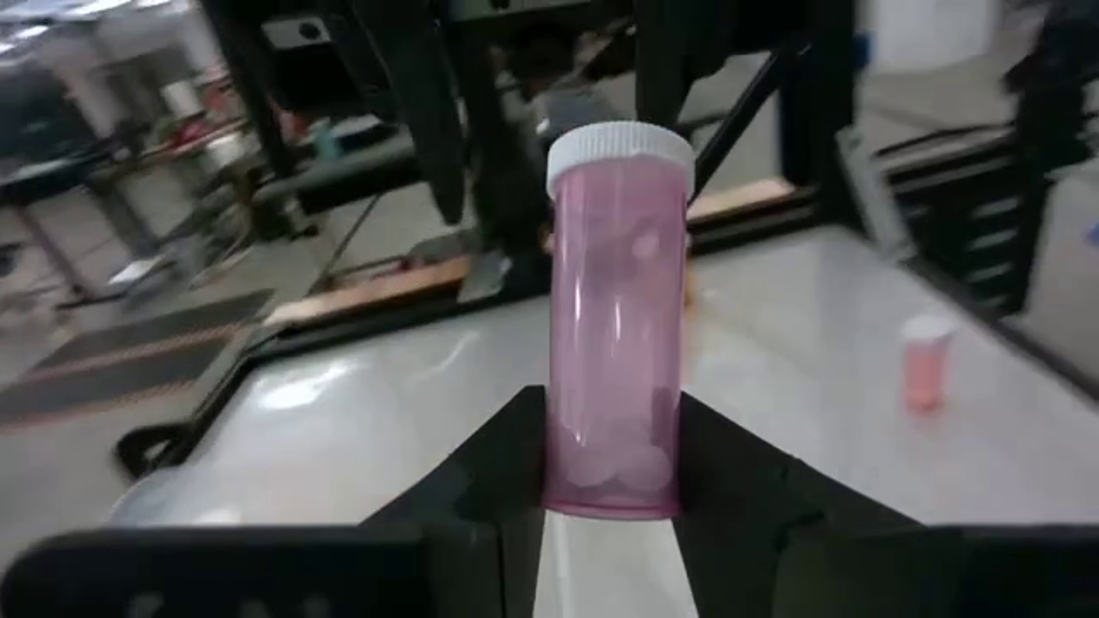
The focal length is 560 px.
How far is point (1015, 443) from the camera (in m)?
0.348
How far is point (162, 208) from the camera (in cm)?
407.5
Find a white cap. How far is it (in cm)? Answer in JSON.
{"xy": [929, 327], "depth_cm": 35.3}
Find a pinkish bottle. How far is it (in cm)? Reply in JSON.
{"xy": [620, 181], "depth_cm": 9.2}
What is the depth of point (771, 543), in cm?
6.1
